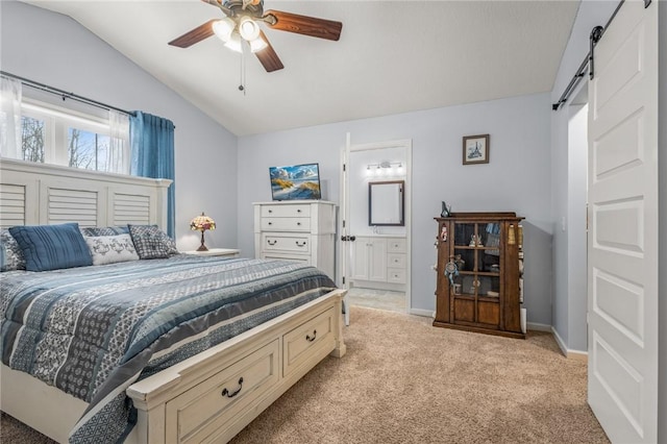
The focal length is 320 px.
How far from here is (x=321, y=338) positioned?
2.34m

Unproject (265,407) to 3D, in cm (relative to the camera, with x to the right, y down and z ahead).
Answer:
(-37, 99, 174)

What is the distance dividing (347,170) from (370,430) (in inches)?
94.3

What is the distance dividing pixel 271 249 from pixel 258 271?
2.09 m

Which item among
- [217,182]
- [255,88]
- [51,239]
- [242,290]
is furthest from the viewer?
[217,182]

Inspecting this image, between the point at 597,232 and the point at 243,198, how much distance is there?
4250 millimetres

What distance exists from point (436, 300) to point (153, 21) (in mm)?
3899

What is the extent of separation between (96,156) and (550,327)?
4928 millimetres

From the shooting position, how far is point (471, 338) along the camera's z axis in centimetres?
300

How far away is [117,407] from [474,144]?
3632 millimetres

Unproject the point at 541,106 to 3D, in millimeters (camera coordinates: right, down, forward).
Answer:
(2094, -1160, 3262)

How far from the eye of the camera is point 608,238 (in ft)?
5.41

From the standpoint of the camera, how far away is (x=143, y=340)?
115cm

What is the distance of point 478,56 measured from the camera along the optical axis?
2.91m

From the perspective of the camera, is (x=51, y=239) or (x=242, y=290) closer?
(x=242, y=290)

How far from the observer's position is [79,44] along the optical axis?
315 cm

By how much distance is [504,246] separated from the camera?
308 centimetres

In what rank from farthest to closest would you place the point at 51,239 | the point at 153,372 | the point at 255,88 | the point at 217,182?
1. the point at 217,182
2. the point at 255,88
3. the point at 51,239
4. the point at 153,372

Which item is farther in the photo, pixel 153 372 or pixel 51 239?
pixel 51 239

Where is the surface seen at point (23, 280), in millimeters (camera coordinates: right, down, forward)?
(-1694, 322, 1770)

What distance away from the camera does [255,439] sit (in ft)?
5.18

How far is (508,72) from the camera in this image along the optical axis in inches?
120

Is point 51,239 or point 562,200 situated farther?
point 562,200
